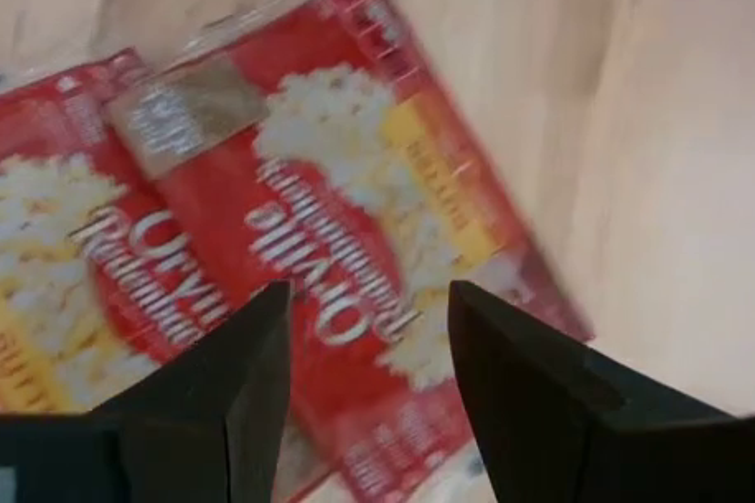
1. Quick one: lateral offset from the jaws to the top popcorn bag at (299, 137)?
left by 20 mm
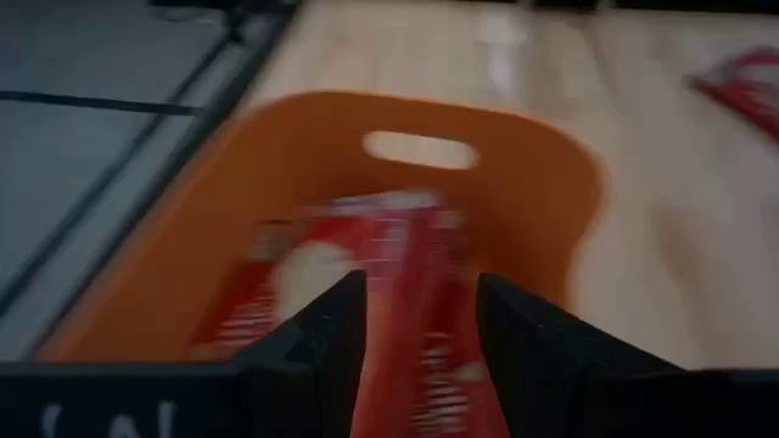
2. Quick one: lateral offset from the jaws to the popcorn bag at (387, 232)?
left by 13 mm
